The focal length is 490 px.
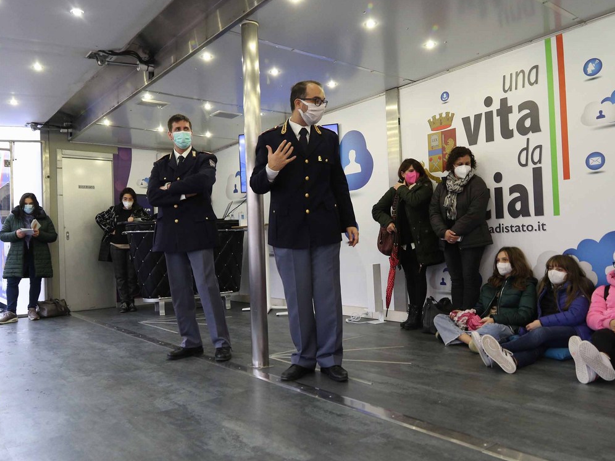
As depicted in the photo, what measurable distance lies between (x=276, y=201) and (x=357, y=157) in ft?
10.3

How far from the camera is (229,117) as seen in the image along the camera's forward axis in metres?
6.51

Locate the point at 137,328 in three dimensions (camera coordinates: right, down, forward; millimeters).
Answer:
(-1826, 1054, 5163)

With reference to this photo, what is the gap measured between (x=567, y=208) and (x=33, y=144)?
7134mm

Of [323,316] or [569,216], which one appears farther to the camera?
[569,216]

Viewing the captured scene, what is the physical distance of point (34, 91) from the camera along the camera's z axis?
5.55 m

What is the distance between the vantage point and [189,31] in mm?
4349

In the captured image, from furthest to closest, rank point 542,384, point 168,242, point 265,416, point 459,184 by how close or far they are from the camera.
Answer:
point 459,184
point 168,242
point 542,384
point 265,416

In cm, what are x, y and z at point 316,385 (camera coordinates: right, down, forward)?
(5, 86, 268)

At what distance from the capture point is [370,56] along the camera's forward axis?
4.53 m

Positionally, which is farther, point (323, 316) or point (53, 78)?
point (53, 78)

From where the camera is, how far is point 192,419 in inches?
87.3

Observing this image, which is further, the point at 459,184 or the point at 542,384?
the point at 459,184

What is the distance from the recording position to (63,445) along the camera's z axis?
1977mm

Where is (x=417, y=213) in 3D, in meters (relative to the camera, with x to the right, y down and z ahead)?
(1.06, -0.16, 4.73)

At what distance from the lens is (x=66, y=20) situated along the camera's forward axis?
157 inches

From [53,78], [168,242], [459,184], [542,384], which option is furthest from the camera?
[53,78]

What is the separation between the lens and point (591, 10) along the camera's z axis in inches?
146

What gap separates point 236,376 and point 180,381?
1.09 feet

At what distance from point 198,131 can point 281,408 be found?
5583 mm

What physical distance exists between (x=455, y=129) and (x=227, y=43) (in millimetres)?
2321

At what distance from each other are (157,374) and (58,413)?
2.43 feet

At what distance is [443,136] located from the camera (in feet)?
16.1
